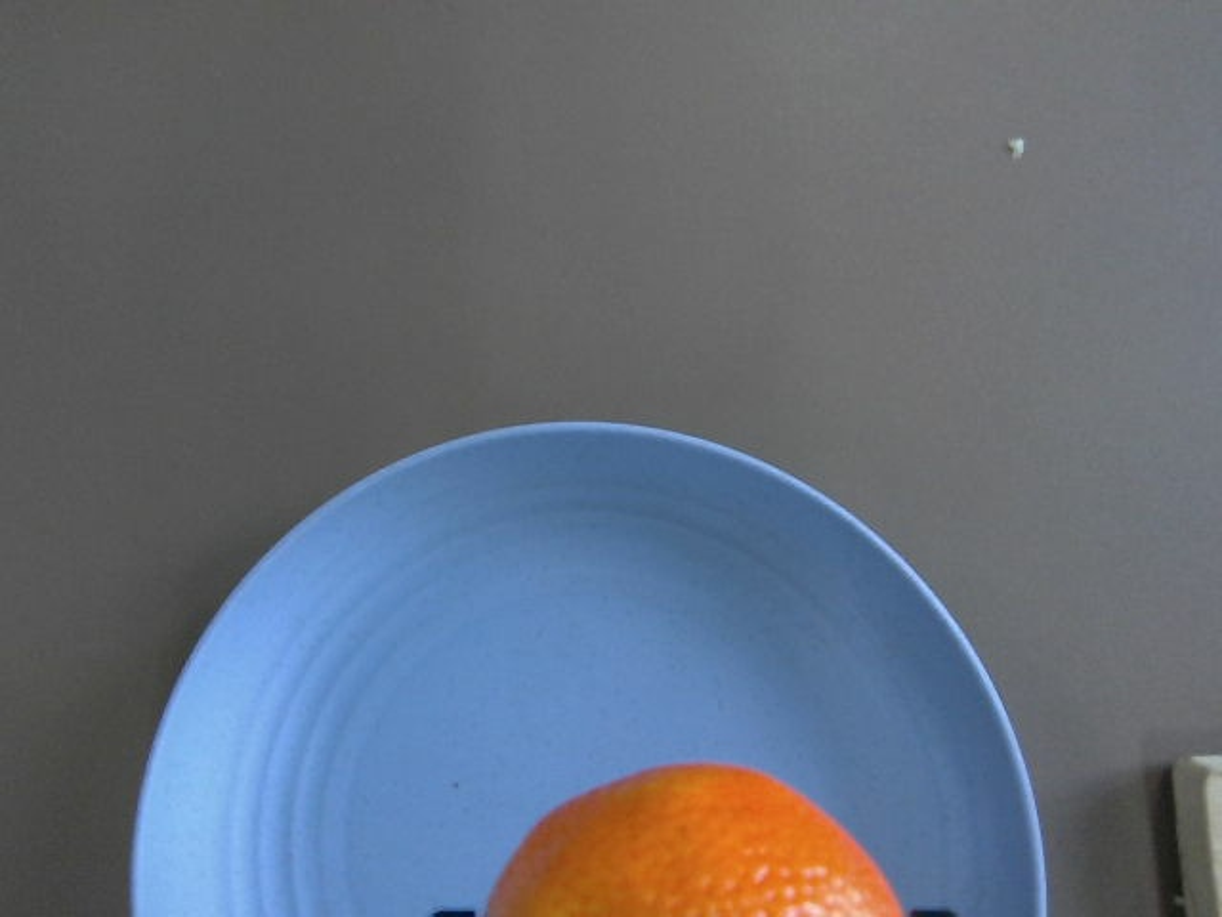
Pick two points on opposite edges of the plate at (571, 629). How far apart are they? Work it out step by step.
True size ≈ 20.1 cm
Edges: (186, 670), (984, 670)
Size in the image = 984 - 186 = 798 px
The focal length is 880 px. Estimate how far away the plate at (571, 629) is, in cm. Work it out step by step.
Distance = focal length · true size / size in the image = 880 · 20.1 / 798 = 22.2 cm
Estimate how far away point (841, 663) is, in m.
0.235
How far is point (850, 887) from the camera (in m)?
0.183
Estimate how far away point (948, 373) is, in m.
0.256
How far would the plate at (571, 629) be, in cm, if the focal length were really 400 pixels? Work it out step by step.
Distance = focal length · true size / size in the image = 400 · 20.1 / 798 = 10.1 cm
